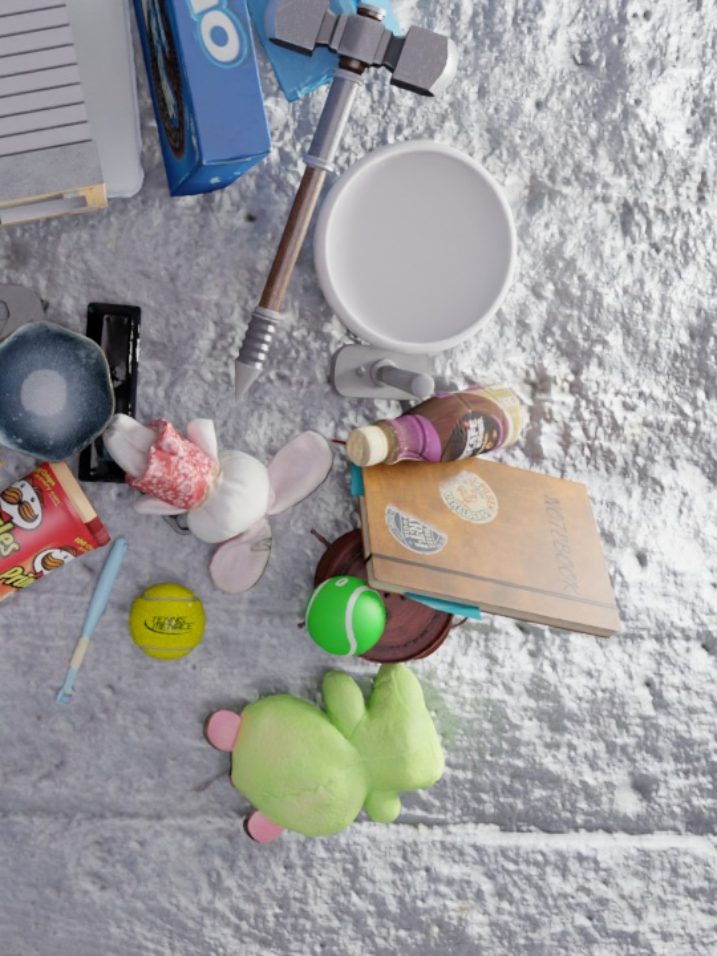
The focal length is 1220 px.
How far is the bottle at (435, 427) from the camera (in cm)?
104.5
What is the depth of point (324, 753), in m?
1.011
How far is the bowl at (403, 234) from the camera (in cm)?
104.4
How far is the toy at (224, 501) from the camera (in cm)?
101.5
